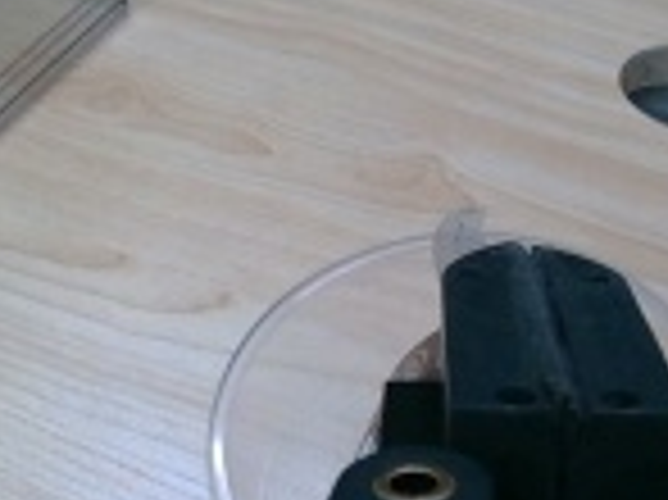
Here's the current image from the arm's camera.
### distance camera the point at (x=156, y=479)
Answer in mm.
230 millimeters

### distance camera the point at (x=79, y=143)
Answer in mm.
316 millimeters

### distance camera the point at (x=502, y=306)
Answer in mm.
108 millimeters

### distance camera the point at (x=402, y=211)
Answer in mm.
291 millimeters

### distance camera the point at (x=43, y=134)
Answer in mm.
319 millimeters

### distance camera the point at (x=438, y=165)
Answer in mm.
304 millimeters

